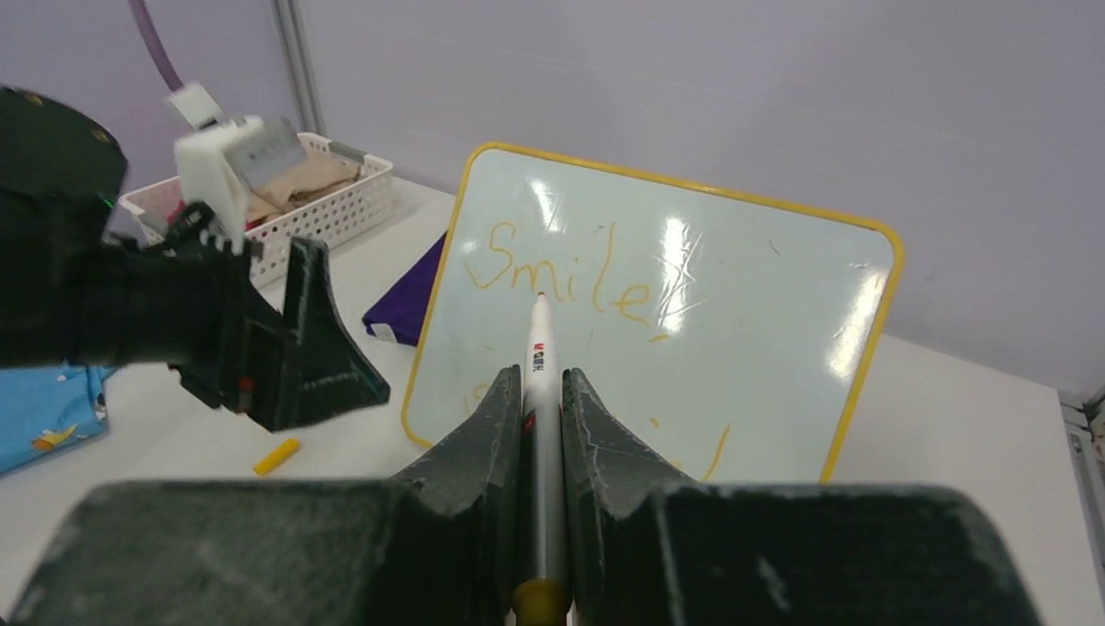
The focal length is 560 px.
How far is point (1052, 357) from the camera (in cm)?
63.4
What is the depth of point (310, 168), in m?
0.778
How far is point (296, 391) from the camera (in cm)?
29.1
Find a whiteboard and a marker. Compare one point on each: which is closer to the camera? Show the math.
Whiteboard: at (719, 290), depth ~ 41.3 cm
Marker: at (542, 594), depth ~ 8.3 cm
Compare the depths: 8.3 < 41.3
Answer: marker
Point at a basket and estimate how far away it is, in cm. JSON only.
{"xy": [347, 211], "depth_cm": 78.5}
